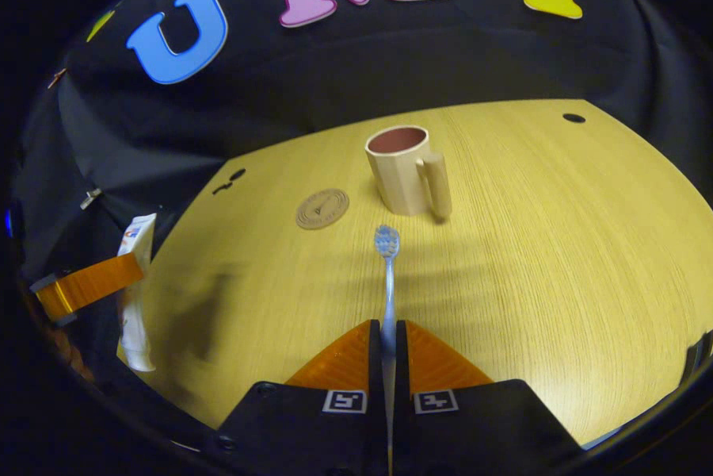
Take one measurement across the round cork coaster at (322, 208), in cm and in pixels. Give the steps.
True size ≈ 9.3 cm
Opposite edges: (295, 222), (347, 196)
Size in the image = √((347 - 295)² + (222 - 196)²) = 58 px
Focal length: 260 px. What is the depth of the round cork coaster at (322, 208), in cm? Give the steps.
Depth = focal length · true size / size in the image = 260 · 9.3 / 58 = 41.7 cm
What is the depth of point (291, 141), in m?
0.673
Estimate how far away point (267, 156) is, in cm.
64.5
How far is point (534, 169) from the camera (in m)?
0.319
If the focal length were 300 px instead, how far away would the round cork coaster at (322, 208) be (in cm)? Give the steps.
Depth = focal length · true size / size in the image = 300 · 9.3 / 58 = 48.1 cm
